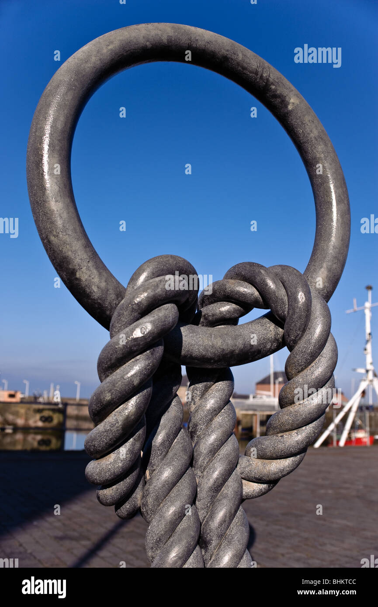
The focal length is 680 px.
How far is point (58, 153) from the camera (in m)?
1.96
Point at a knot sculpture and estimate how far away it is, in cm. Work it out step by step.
Pixel: (191, 322)
Opposite edges: (165, 23), (216, 566)
Apparent size = √((216 − 165)² + (566 − 23)²) = 545 px
Physical size ≈ 165.0 cm
Distance from the camera = focal length × physical size ÷ apparent size = 680 × 165.0 ÷ 545 = 205.9 cm
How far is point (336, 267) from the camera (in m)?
2.24
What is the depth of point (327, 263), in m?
2.23
